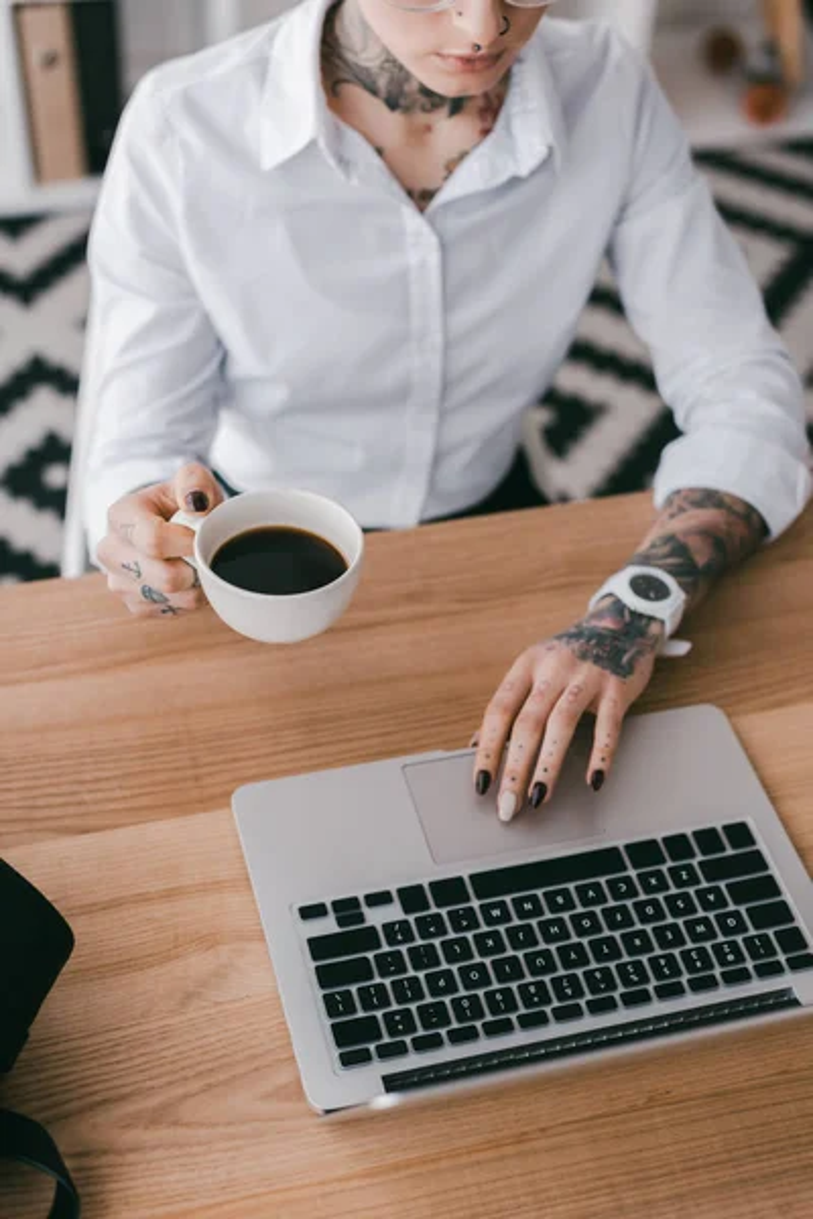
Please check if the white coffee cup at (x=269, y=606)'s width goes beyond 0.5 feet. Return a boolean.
False
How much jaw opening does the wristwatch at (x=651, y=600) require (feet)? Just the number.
0.1
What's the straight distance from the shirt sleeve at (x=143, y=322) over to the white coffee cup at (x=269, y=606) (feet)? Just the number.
1.2
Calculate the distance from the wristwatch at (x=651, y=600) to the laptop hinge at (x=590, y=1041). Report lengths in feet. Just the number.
1.1
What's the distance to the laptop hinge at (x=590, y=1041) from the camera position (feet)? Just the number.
3.7
